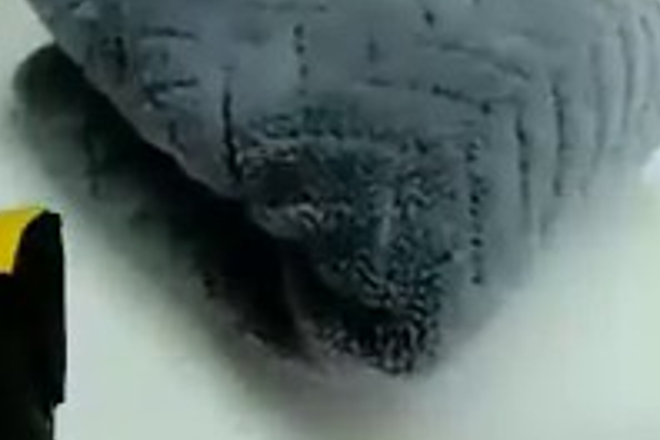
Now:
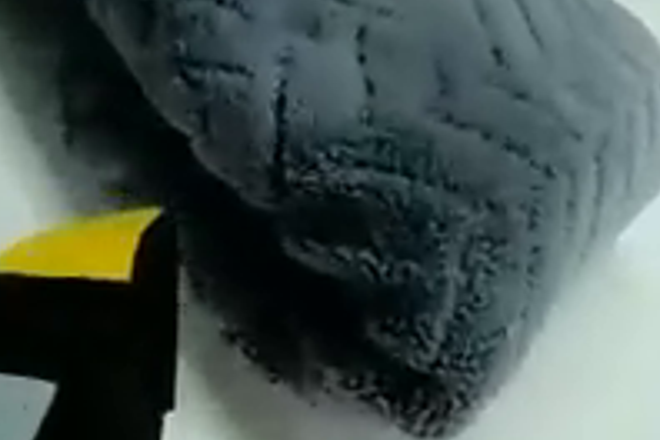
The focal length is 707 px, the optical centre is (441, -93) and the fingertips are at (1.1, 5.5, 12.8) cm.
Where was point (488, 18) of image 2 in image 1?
out of view
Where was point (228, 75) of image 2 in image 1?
[183, 89]
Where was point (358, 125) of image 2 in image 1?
[291, 102]
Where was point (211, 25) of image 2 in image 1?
[166, 53]
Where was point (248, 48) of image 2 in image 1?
[197, 64]
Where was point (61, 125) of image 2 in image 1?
[88, 177]
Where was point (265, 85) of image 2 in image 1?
[212, 89]
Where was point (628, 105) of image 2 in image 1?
[593, 39]
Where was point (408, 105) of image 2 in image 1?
[336, 75]
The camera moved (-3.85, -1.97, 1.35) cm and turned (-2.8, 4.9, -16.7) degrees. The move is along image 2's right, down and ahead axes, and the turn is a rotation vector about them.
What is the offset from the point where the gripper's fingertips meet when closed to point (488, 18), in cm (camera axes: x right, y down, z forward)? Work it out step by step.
Match in image 1: out of view, so can't triangulate
Depth by eye ~ 17.9 cm
Right of the camera = (x - centre x) * depth / focal length = (488 - 441) * 17.9 / 707 = 1.2 cm
Down from the camera = (y - centre y) * depth / focal length = (18 - (-93)) * 17.9 / 707 = 2.8 cm
Offset = (right, down, depth) - fingertips = (1.2, 2.8, 17.9) - (1.1, 5.5, 12.8) = (0.1, -2.7, 5.1) cm
Between the fingers? no
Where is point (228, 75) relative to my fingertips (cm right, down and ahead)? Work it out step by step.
Match in image 1: (183, 89)
Lens distortion: too large to triangulate
Depth by eye ~ 13.4 cm
Right of the camera ~ -4.3 cm
Down from the camera ~ 3.3 cm
Offset = (right, down, depth) - fingertips = (-4.3, 3.3, 13.4) - (1.1, 5.5, 12.8) = (-5.4, -2.2, 0.6) cm
Between the fingers? no
